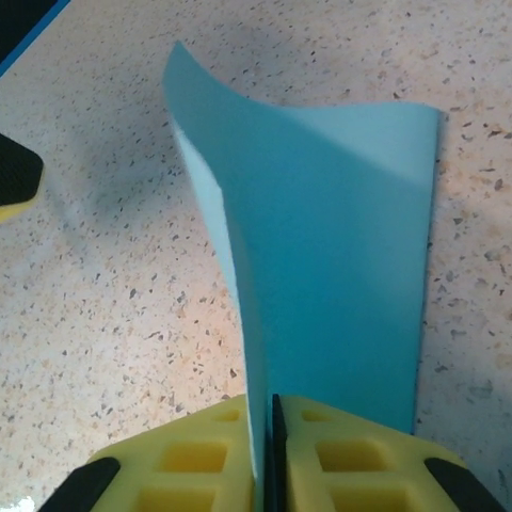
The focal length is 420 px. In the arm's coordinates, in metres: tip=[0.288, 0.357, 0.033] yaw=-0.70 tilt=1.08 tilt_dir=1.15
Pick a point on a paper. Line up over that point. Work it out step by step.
Paper: pixel (313, 196)
Where the gripper would land: (311, 431)
Gap right in the picture ≈ 0.008 m
Gap up in the picture ≈ 0.073 m
Picture right, in the arm's axes = (cos(yaw), sin(yaw)) = (cos(-0.70), sin(-0.70)) = (0.765, -0.644)
Picture up, in the arm's axes = (-sin(yaw), cos(yaw)) = (0.644, 0.765)
Move = gap right * picture right + gap up * picture up = 0.008 * (0.765, -0.644) + 0.073 * (0.644, 0.765) = (0.053, 0.051) m
New position = tip + move = (0.288, 0.357) + (0.053, 0.051) = (0.341, 0.408) m
Length of the move = sqrt(0.053^2 + 0.051^2) = 0.074 m
Lined up before moving (within 0.02 m)? 0.074 >= 0.02, so no
